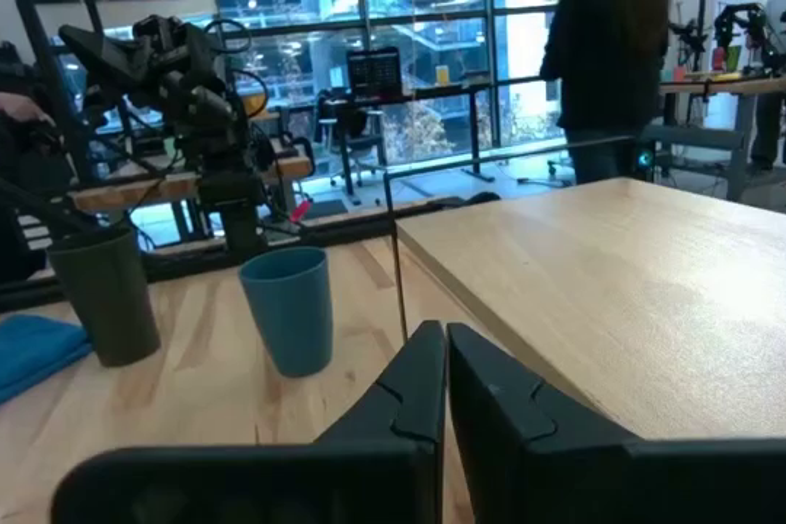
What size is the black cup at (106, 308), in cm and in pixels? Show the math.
True span ≈ 14.2 cm
Edges: (88, 233), (121, 365)
Span in the image = √((121 − 88)² + (365 − 233)²) = 136 px
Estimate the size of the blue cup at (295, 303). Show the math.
True span ≈ 11.9 cm
Edges: (278, 251), (318, 371)
Span in the image = √((318 − 278)² + (371 − 251)²) = 126 px
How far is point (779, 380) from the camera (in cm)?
13.6
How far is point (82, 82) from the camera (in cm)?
50.7
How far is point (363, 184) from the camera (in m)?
5.040
